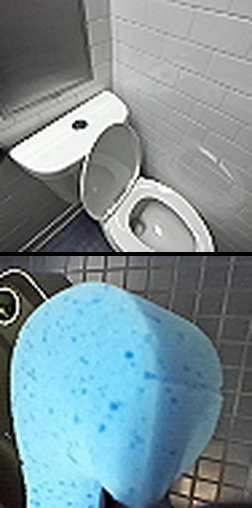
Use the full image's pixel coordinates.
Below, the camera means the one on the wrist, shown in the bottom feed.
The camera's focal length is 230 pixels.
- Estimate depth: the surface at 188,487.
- It's about 59.8 cm away.
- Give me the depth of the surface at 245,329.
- Roughly 53.3 cm.
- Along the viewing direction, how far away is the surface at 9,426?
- Somewhere near 32.9 cm.
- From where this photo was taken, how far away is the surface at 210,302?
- Close to 53.7 cm.
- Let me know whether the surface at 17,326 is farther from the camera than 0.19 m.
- yes
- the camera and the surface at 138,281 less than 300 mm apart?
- no
